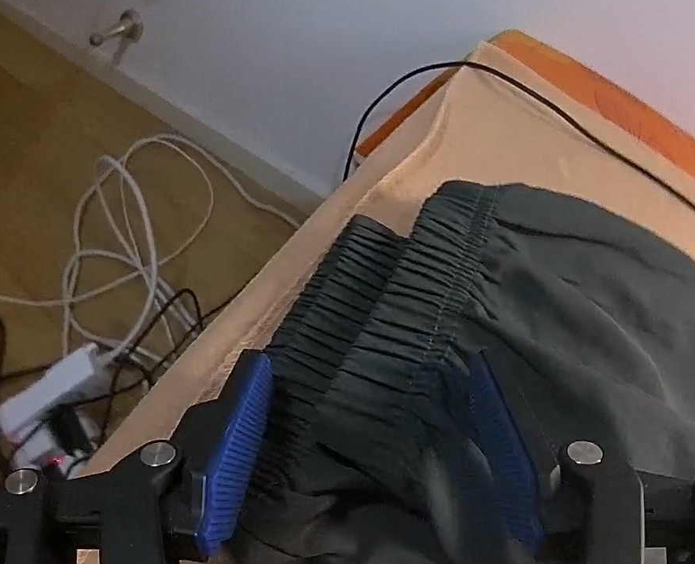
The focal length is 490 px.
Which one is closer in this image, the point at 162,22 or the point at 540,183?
the point at 540,183

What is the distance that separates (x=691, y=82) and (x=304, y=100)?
38.9cm

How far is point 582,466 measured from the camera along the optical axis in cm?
7.0

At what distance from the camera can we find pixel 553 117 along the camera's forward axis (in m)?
0.24

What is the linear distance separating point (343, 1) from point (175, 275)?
1.165 feet

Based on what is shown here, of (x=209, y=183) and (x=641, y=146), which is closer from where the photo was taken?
(x=641, y=146)

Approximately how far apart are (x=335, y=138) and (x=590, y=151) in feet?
1.10

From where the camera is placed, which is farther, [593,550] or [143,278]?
[143,278]

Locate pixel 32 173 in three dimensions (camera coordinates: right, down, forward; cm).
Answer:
(-43.8, -13.6, 55.6)

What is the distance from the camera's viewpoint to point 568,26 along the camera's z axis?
31.3cm

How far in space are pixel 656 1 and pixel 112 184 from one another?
63.7 centimetres

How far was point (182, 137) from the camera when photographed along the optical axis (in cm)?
64.3

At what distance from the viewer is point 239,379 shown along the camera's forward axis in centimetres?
10.1

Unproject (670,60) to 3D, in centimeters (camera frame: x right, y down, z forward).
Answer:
(24.9, -16.6, 28.4)

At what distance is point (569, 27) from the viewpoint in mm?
313

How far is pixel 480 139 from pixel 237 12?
0.38 m

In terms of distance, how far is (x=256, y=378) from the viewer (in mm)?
103

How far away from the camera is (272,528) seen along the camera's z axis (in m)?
0.10

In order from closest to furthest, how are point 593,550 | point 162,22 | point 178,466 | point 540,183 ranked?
1. point 593,550
2. point 178,466
3. point 540,183
4. point 162,22

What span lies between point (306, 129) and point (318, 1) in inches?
6.21

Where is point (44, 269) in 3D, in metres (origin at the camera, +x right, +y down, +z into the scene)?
(-0.365, -0.007, 0.503)

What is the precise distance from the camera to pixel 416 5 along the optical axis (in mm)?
367

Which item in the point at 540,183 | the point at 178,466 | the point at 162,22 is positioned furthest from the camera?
the point at 162,22
